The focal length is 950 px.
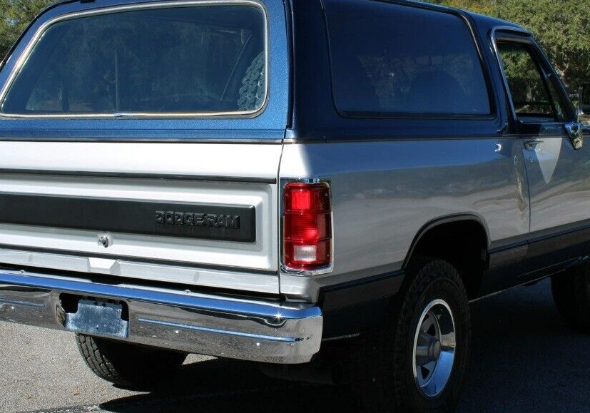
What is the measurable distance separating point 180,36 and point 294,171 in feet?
3.67

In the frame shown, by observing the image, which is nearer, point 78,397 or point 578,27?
point 78,397

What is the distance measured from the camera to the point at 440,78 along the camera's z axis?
5.06 m

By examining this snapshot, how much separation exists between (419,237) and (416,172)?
1.00 feet

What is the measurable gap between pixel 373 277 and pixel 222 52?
1236mm

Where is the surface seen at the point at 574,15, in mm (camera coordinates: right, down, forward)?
(13801, -9437, 46524)

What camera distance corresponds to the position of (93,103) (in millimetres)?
4619

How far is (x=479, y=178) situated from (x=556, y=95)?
1.54 meters

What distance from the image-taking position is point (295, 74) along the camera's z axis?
398cm

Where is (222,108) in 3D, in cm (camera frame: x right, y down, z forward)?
(-32, -43, 415)

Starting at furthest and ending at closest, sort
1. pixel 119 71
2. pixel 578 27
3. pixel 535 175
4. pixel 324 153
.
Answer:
pixel 578 27 → pixel 535 175 → pixel 119 71 → pixel 324 153

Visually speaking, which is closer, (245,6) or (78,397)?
(245,6)

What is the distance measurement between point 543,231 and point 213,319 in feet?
8.42

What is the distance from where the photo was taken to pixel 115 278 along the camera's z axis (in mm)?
4287

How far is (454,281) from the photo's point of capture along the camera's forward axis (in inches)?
185

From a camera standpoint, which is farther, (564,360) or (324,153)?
(564,360)

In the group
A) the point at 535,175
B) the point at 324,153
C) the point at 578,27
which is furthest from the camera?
the point at 578,27

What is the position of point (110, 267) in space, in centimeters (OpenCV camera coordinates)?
(-83, 27, 426)

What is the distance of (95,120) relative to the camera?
14.5 ft

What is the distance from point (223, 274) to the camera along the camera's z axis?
396 cm

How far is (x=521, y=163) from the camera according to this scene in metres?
5.39

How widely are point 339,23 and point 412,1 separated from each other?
87cm

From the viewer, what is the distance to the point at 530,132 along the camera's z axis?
5495mm
